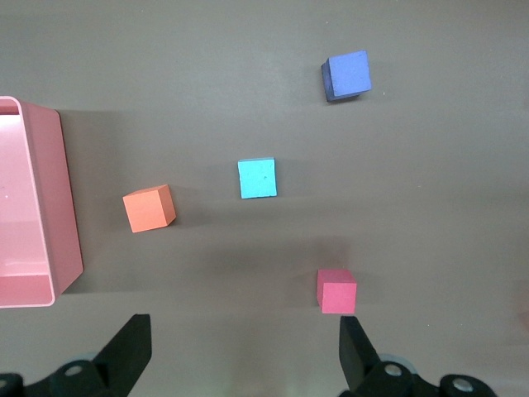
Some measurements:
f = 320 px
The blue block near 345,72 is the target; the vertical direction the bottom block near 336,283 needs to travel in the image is up.
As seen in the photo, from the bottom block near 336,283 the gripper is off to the left.
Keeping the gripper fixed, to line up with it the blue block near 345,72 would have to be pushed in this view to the left.
